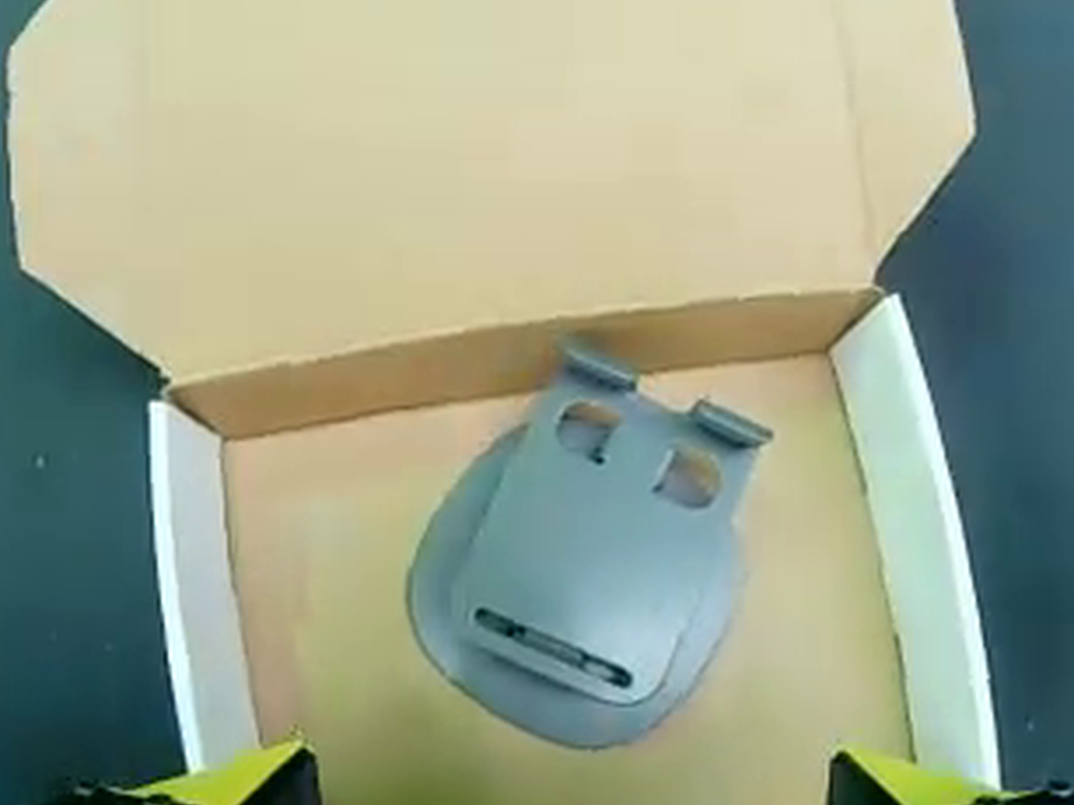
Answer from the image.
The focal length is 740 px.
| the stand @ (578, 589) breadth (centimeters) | 8.1 |
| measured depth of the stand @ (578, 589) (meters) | 0.177 |
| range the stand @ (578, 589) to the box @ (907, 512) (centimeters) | 9.0 |
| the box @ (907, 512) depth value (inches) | 7.3 |
